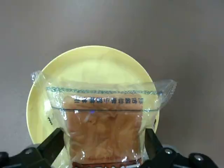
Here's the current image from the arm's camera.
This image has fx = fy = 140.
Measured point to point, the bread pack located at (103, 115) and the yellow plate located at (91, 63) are 9.9 centimeters apart.
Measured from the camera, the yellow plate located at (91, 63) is 20.5 centimeters away.
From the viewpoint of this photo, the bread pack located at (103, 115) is 13.3 centimeters away.
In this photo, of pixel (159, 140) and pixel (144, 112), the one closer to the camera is pixel (144, 112).
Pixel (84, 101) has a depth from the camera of 13.1 centimeters.
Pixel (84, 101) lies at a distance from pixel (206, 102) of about 21.7 centimeters.
